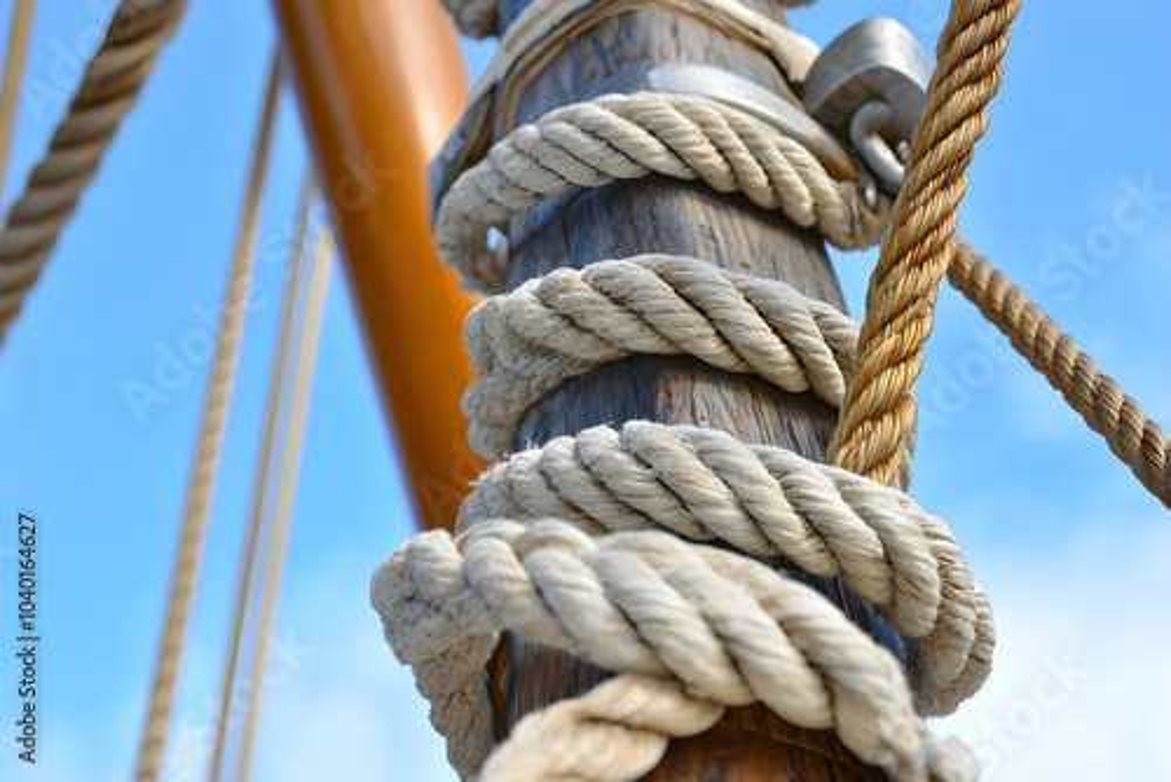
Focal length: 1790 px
For my lab report, what is the width of the metal shackle @ [872, 94]?
1) 97 millimeters 2) 48 millimeters 3) 196 millimeters
2
How far into the scene is the metal shackle @ [872, 94], counting from the camera?
1) 334 millimeters 2) 707 millimeters 3) 1494 millimeters 4) 3159 millimeters
2
Next: overall length of the metal shackle @ [872, 94].
1) 107 millimeters 2) 68 millimeters
2
